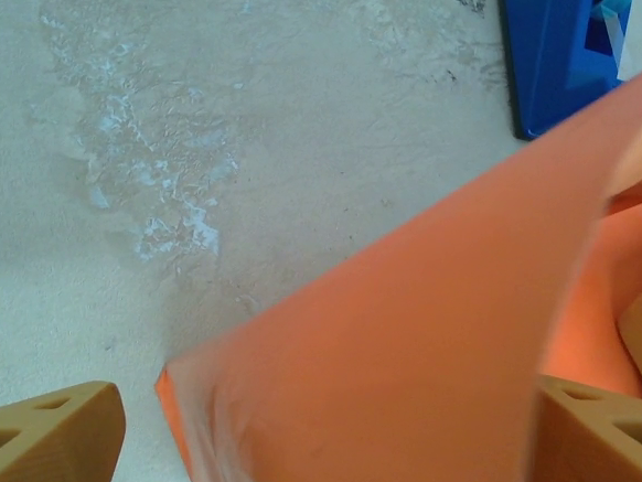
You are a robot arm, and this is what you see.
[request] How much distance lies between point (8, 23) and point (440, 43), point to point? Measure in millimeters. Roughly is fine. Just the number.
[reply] 269
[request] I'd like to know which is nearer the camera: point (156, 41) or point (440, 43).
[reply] point (156, 41)
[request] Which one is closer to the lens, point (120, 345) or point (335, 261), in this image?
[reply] point (120, 345)
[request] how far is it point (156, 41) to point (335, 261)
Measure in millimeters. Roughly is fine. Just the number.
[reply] 158
